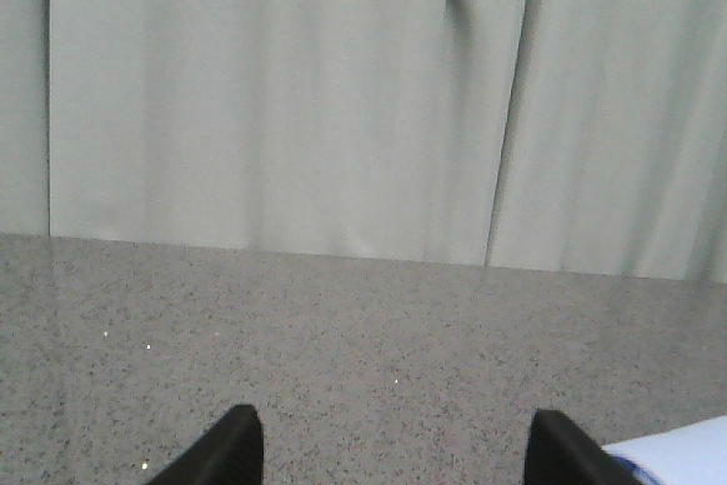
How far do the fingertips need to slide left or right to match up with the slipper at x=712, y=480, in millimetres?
With respect to the gripper tips, the lateral displacement of the slipper at x=712, y=480 is 143 mm to the right.
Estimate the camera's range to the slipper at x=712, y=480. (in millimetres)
The slipper at x=712, y=480 appears at a camera distance of 280 mm.
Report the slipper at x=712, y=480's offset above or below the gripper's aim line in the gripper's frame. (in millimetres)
To bring the jaws onto the slipper at x=712, y=480 vertically in the wrist view, the gripper should travel 113 mm down.
